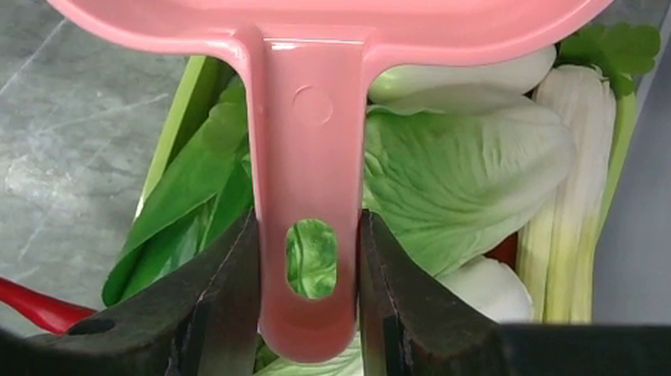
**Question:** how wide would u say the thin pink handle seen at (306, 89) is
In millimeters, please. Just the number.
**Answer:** 24

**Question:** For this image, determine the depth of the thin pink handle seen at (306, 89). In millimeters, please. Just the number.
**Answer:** 124

